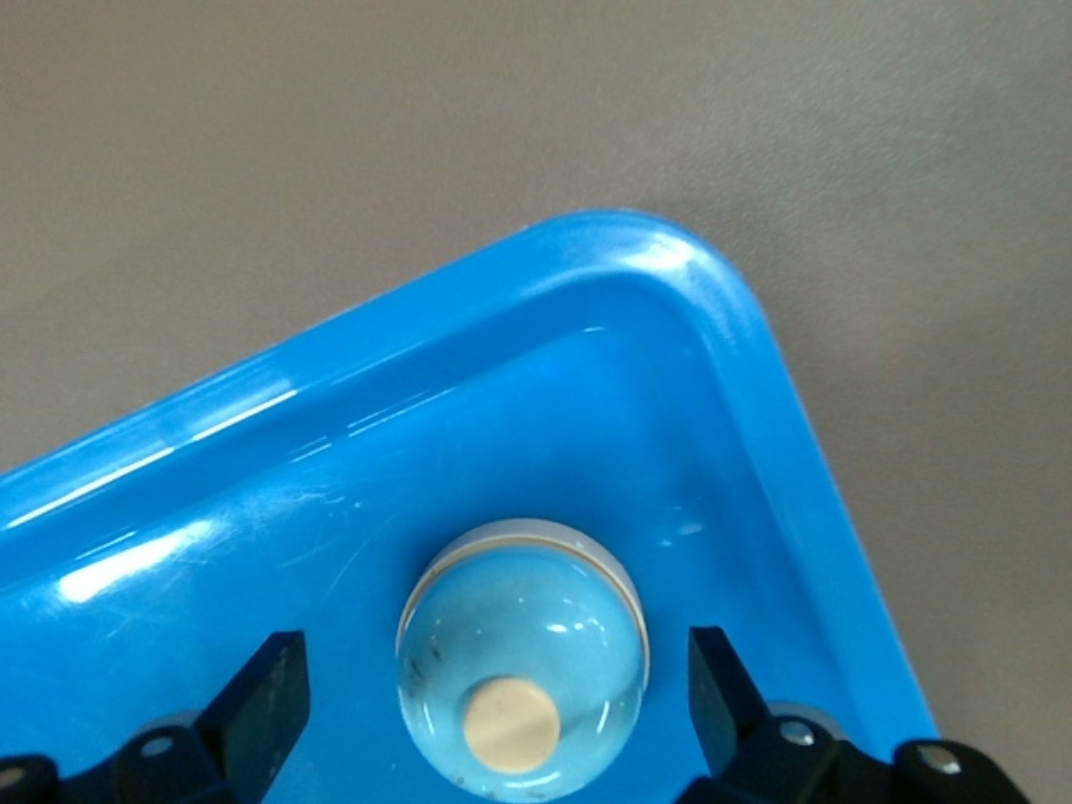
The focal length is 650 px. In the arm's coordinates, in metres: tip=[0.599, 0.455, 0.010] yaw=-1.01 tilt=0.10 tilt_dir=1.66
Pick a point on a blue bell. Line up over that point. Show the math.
Blue bell: pixel (523, 645)
Going straight down, the gripper lands at: (497, 640)
Offset right in the image ≈ 0.009 m
Offset up in the image ≈ 0.010 m
Image right, in the arm's axes = (cos(yaw), sin(yaw)) = (cos(-1.01), sin(-1.01)) = (0.532, -0.847)
Image up, in the arm's axes = (-sin(yaw), cos(yaw)) = (0.847, 0.532)
Move = offset right × image right + offset up × image up = 0.009 × (0.532, -0.847) + 0.010 × (0.847, 0.532) = (0.013, -0.002) m
Goal = tip + move = (0.599, 0.455) + (0.013, -0.002) = (0.612, 0.453) m
Distance to move = √(0.013² + (-0.002)²) = 0.013 m
Lined up before moving (within 0.02 m)? 0.013 < 0.02, so yes
